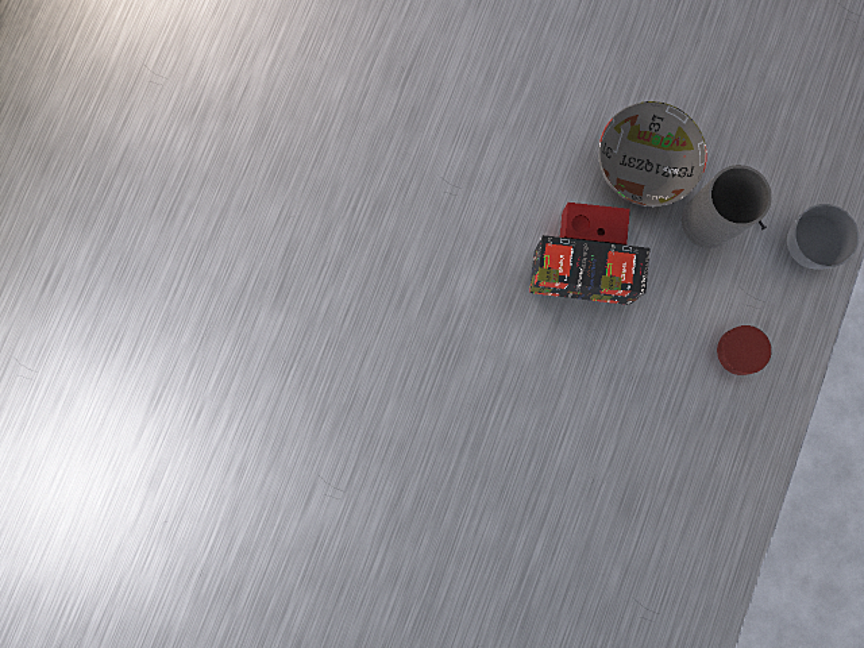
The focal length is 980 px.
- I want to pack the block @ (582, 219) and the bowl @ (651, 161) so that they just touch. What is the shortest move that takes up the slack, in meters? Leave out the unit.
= 0.007
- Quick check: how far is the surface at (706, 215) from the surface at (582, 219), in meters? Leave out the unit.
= 0.117
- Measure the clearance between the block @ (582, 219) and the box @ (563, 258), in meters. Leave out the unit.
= 0.008
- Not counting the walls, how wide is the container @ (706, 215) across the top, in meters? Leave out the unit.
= 0.053
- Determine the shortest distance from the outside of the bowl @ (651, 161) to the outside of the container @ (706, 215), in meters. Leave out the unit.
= 0.006
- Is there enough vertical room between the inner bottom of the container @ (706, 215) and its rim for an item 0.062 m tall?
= Yes.
